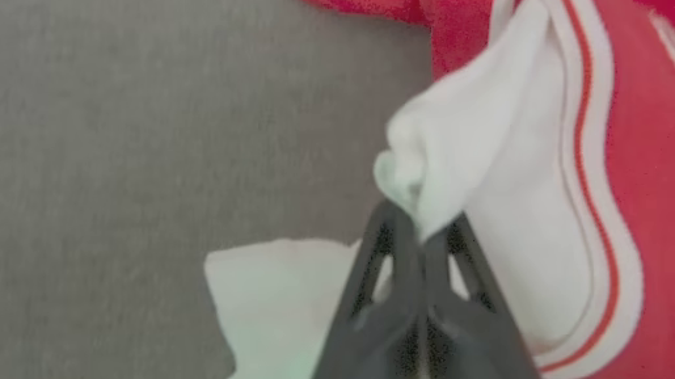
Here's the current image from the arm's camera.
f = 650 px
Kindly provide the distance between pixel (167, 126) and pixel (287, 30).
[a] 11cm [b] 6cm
[b]
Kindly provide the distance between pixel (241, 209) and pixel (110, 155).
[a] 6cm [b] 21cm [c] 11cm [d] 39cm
[a]
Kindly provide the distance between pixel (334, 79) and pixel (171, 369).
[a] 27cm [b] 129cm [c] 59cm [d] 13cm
[d]
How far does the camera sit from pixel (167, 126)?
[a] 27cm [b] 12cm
[a]
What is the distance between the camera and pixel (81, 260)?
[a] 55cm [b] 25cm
[b]
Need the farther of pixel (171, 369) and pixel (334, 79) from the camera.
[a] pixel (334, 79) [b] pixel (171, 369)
[a]
